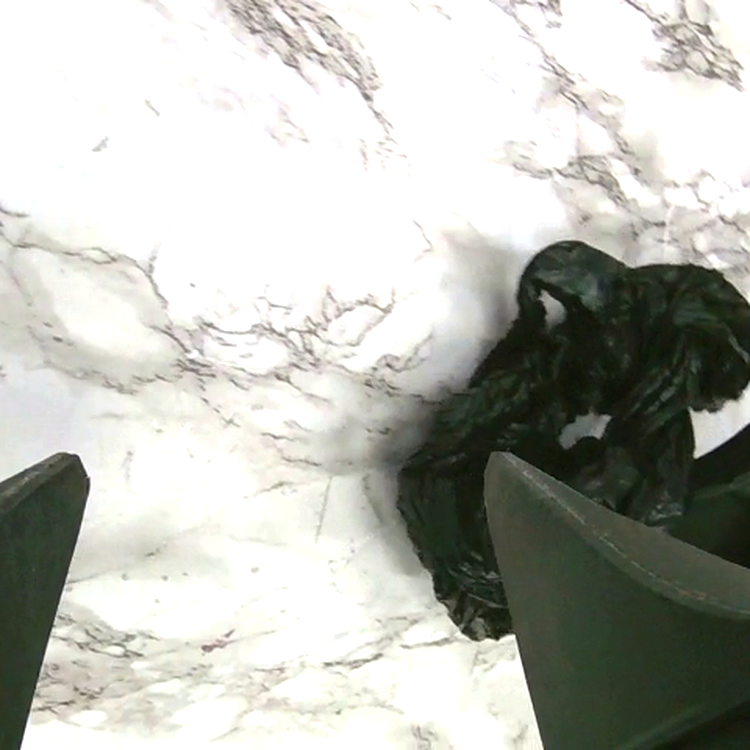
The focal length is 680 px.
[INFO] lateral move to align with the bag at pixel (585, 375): right by 11 centimetres
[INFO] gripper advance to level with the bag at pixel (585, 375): 9 centimetres
